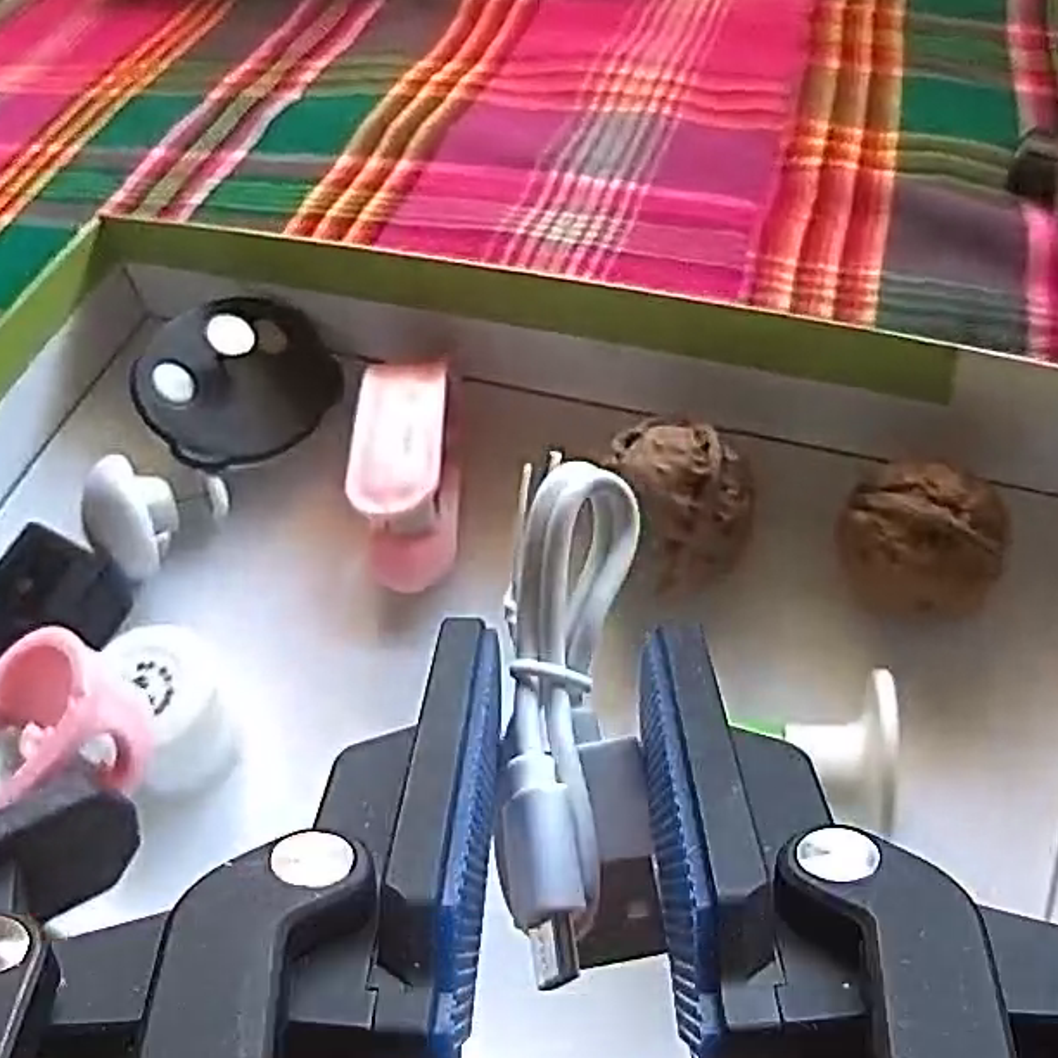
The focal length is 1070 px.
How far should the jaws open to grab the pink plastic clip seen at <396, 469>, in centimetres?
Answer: 2.0
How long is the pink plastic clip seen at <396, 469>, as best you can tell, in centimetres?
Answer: 4.4
